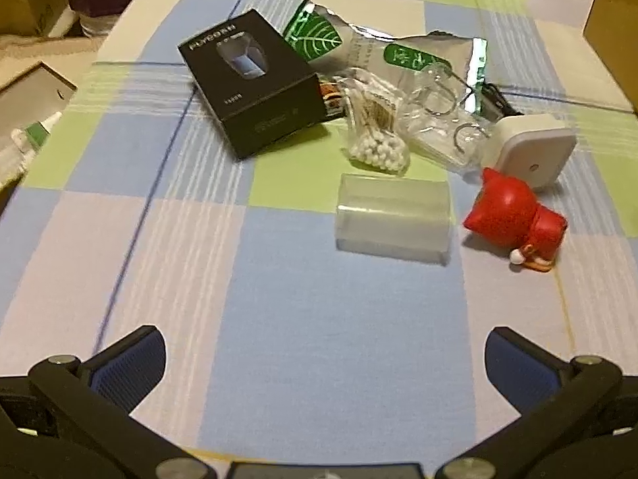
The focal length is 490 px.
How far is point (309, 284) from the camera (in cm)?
30.1
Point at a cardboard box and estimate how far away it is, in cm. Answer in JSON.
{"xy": [34, 95], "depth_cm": 72.1}
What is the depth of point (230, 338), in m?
0.274
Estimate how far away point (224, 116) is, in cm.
33.6
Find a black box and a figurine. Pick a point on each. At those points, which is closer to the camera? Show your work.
Black box: at (261, 92), depth ~ 34.4 cm
Figurine: at (509, 217), depth ~ 30.3 cm
Compare the depths: 30.3 < 34.4
Closer to the camera: figurine
